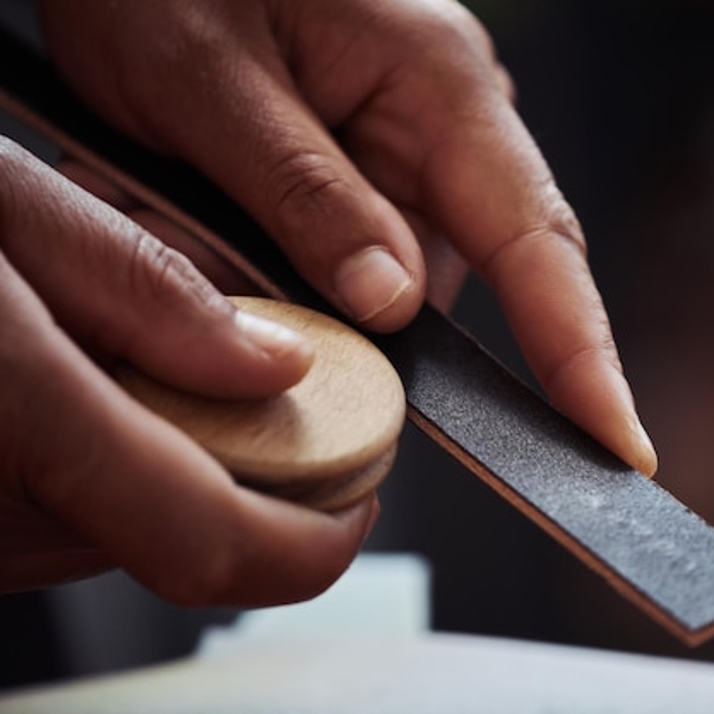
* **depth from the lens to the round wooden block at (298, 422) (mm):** 319
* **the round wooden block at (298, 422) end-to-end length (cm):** 5.6
